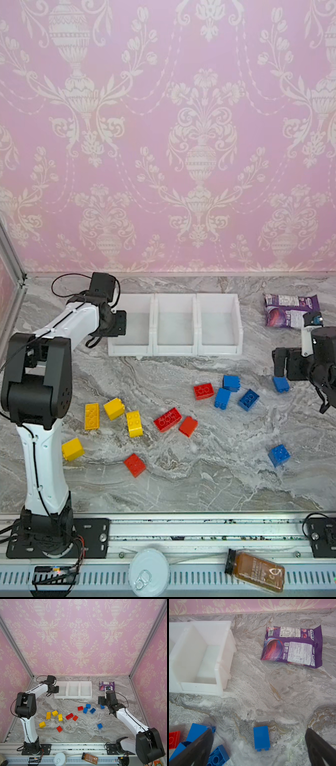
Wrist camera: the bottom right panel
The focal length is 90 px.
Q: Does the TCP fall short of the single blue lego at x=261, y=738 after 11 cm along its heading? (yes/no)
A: no
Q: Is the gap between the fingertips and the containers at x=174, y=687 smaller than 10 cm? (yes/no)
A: no
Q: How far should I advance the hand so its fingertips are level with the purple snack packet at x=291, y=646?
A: 209 mm
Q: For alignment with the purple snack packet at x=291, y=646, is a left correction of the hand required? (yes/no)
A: no
